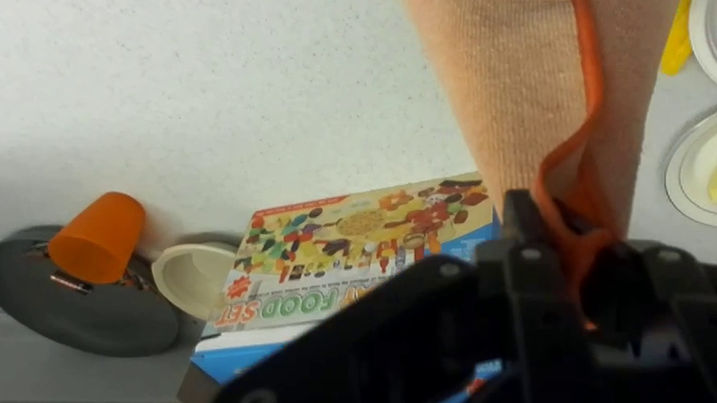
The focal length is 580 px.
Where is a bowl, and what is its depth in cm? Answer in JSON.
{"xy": [193, 276], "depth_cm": 72.5}
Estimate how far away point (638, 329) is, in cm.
10.3
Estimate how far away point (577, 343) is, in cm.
9.2
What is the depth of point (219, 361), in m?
0.533
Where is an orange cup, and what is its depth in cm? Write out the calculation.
Pixel: (99, 238)
Opposite edges: (77, 278), (117, 192)
Size in the image = √((117 − 77)² + (278 − 192)²) = 95 px
Actual size ≈ 10.1 cm
Distance = focal length × actual size ÷ size in the image = 580 × 10.1 ÷ 95 = 61.7 cm
